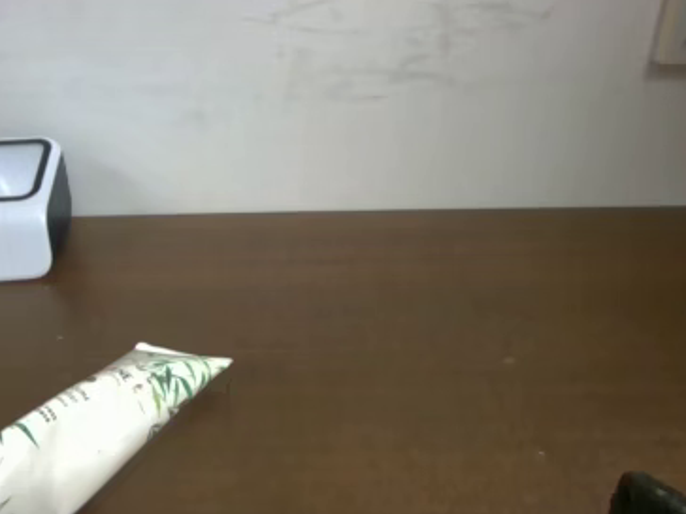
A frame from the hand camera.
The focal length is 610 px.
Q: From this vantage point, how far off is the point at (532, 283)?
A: In camera coordinates, the point at (532, 283) has a depth of 19.9 inches.
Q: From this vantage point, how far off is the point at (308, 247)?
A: In camera coordinates, the point at (308, 247) has a depth of 21.9 inches.
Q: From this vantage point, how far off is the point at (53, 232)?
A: In camera coordinates, the point at (53, 232) has a depth of 19.9 inches.
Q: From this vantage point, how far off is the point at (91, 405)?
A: In camera coordinates, the point at (91, 405) has a depth of 11.8 inches.
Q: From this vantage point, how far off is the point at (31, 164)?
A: In camera coordinates, the point at (31, 164) has a depth of 20.4 inches.
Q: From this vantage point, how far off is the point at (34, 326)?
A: In camera coordinates, the point at (34, 326) has a depth of 17.1 inches.
